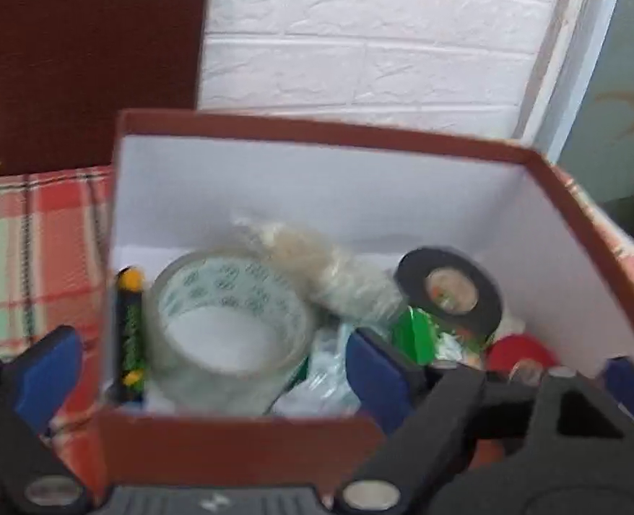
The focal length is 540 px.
1. the depth at the spot at pixel (315, 92)? In inches, please.
19.8
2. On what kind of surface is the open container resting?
It is resting on a surface covered with a plaid cloth.
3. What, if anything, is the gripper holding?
The gripper does not appear to be holding anything.
4. Could you estimate how far the spot at pixel (525, 351) is from the camera? In inches, please.
12.4
5. Need the closer of the brown cardboard box at pixel (225, 443) and the spot at pixel (547, 271) to the camera.
brown cardboard box at pixel (225, 443)
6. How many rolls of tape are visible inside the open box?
Two rolls of tape are visible inside the box.
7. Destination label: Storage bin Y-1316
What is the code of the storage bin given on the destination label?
Y-1316
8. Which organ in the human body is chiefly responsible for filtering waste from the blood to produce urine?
The kidney filters waste from the blood to produce urine.
